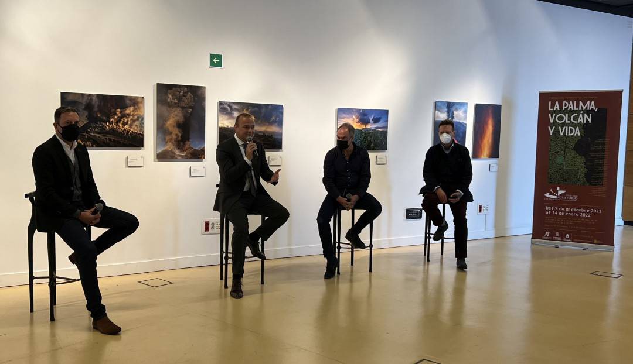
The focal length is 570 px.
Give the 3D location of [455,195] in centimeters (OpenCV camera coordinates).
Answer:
(152, 15, 623)

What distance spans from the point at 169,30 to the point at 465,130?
430 centimetres

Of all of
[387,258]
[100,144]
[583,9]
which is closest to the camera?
[100,144]

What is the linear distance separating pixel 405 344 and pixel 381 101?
4056 millimetres

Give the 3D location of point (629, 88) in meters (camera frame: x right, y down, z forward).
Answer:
(5.40, -1.63, 9.88)

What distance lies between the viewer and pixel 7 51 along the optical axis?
4945 mm

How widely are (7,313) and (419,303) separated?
3.26 meters

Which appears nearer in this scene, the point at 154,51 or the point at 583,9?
the point at 154,51

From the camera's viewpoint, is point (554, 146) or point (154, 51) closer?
point (154, 51)

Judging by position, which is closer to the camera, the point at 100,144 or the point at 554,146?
the point at 100,144

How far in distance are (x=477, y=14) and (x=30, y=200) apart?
20.6ft

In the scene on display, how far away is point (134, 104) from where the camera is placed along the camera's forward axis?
18.2ft

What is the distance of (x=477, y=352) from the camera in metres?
3.69

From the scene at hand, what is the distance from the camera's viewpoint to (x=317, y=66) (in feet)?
22.0

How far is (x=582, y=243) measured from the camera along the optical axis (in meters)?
7.61

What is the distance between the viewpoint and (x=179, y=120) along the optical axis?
582 centimetres

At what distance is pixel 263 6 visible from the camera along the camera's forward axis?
6.26 m

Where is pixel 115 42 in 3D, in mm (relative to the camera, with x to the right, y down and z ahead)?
(-1903, -1325, 5418)

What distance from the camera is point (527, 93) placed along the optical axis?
8641 mm

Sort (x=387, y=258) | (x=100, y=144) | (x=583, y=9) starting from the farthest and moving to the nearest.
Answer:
(x=583, y=9) > (x=387, y=258) > (x=100, y=144)

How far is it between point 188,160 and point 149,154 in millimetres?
413

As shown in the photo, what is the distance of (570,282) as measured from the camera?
5734mm

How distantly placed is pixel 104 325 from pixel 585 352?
3.22 m
